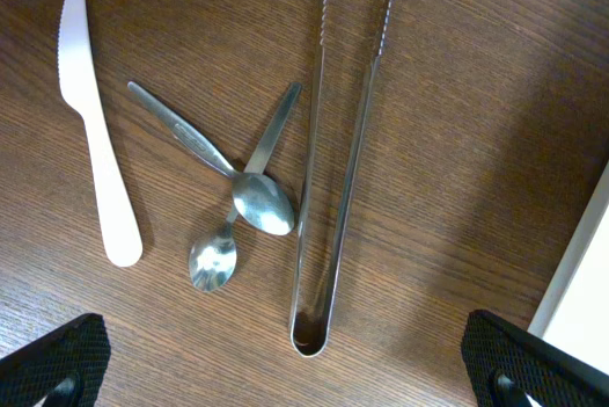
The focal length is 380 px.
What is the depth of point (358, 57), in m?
0.237
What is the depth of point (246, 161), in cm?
23.2
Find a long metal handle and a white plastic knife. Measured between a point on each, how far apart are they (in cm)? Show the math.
Long metal handle: at (185, 132), depth ≈ 23.0 cm
White plastic knife: at (120, 234), depth ≈ 22.4 cm
Gap across the image ≈ 7.2 cm
Depth gap = 23.0 − 22.4 = 0.6 cm
Distance = √(gap across the image² + depth gap²) = √(7.2² + 0.6²) = 7.2 cm
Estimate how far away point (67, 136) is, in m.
0.229
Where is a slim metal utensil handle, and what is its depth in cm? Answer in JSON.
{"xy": [312, 348], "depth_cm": 23.0}
